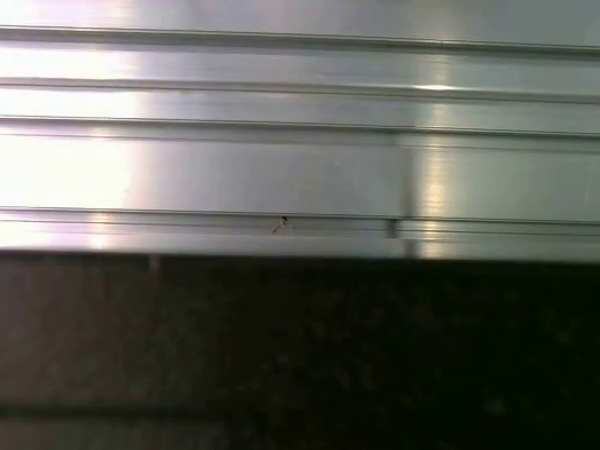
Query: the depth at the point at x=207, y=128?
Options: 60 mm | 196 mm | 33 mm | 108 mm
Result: 196 mm
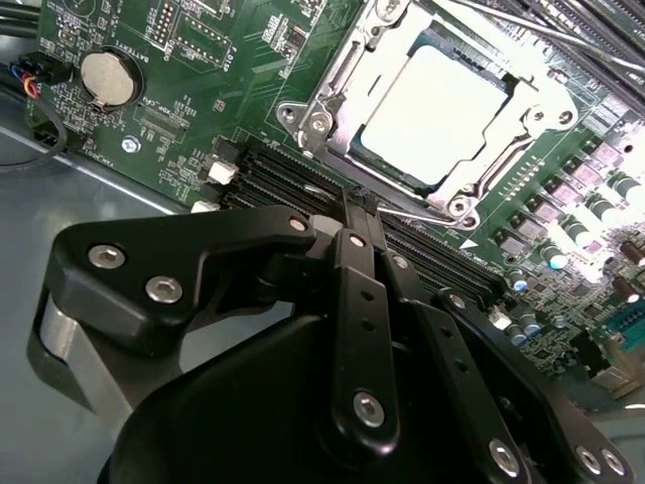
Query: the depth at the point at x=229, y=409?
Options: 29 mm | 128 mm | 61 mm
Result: 61 mm
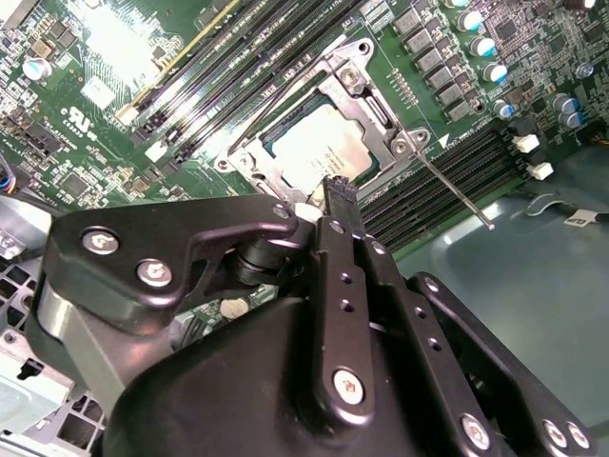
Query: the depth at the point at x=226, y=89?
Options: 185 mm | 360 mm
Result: 185 mm
